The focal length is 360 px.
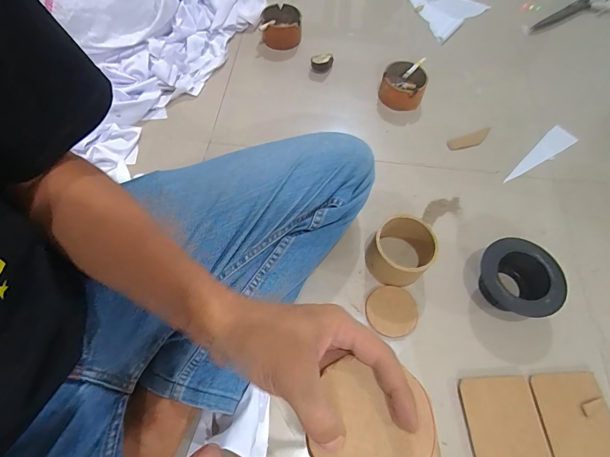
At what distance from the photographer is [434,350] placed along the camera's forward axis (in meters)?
0.477

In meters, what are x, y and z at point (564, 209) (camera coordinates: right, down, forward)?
(0.434, -0.032, 0.598)

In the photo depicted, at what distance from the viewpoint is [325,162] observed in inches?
17.58

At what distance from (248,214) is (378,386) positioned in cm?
23.8

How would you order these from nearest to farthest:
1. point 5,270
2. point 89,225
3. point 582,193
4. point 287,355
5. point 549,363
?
point 287,355 < point 5,270 < point 89,225 < point 549,363 < point 582,193

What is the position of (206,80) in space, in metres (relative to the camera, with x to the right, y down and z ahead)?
(-0.195, -0.294, 0.700)

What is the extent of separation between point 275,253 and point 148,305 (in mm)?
173

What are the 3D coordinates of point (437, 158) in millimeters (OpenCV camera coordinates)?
(234, -126, 632)

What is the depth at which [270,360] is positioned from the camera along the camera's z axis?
0.226m

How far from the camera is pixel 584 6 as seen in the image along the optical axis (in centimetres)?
90.2

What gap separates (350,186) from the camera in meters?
0.461

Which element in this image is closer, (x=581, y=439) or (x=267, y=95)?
(x=581, y=439)

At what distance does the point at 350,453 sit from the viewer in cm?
23.4

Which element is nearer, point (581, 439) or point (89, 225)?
point (89, 225)

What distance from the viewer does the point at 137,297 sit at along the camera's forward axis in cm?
28.6

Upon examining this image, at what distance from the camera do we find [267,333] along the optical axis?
23.6 centimetres

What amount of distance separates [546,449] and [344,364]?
34.7 centimetres

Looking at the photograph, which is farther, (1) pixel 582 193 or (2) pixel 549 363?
(1) pixel 582 193

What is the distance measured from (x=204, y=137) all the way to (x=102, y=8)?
1.004ft

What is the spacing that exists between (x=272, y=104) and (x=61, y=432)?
1.953 feet

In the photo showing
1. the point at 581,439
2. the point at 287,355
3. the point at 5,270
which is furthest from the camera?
the point at 581,439

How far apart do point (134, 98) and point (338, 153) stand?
425 millimetres

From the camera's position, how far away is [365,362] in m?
0.252
